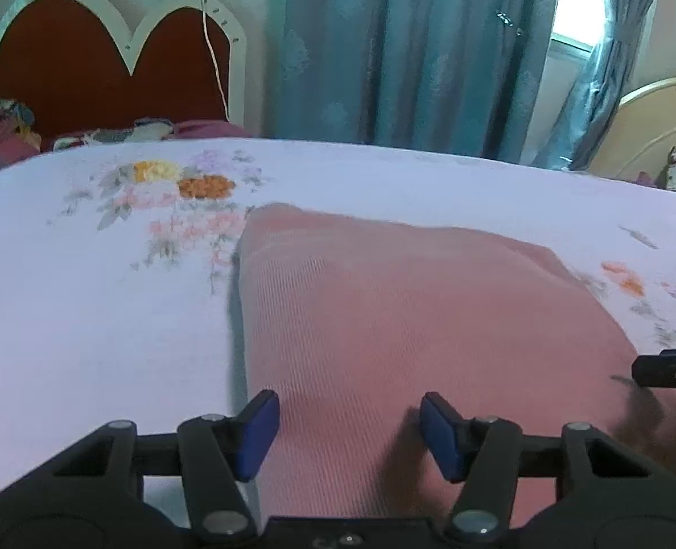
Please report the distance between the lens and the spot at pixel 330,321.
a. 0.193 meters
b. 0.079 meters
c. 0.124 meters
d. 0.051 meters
a.
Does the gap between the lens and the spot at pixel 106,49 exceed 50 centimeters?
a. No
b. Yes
b.
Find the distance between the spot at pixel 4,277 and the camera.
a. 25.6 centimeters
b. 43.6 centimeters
a.
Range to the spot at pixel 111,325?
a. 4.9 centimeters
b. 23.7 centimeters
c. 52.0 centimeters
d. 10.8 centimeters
b.
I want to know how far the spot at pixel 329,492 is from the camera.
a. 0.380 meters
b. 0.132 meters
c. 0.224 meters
b.
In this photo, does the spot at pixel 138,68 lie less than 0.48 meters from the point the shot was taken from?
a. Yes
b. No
b.
